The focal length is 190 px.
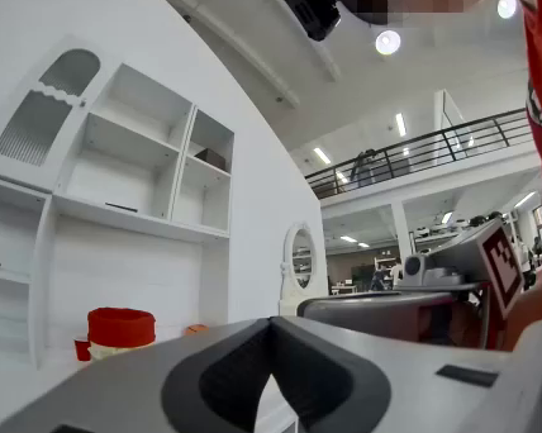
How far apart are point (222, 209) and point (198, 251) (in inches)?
11.02

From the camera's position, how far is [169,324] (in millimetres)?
750

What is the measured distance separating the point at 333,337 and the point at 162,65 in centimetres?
154.6

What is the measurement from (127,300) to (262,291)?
85.9cm

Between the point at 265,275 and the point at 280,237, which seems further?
the point at 280,237

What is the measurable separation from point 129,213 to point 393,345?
70.8 cm

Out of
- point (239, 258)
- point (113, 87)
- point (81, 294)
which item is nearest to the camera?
point (81, 294)

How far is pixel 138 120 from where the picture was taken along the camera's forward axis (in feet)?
2.552

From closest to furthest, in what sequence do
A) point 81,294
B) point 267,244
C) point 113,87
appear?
point 81,294 < point 113,87 < point 267,244

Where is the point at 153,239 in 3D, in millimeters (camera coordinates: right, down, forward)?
(-544, 105, 789)

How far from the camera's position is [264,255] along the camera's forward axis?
1.364 m

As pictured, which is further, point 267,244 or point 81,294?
point 267,244

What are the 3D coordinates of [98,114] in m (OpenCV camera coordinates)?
(-0.590, -0.371, 0.475)

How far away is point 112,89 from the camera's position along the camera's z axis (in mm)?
623

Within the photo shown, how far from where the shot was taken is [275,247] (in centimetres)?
149.6

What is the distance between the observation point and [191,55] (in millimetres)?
1190

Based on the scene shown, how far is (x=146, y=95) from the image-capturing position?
2.350 feet

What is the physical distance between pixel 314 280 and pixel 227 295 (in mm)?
1291

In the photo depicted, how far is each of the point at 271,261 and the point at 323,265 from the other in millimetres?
985

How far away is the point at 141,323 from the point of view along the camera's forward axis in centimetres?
38.9

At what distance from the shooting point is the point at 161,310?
2.431ft

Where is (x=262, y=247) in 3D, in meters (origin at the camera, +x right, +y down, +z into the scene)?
(-0.058, 0.225, 1.369)

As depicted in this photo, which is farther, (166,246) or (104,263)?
(166,246)
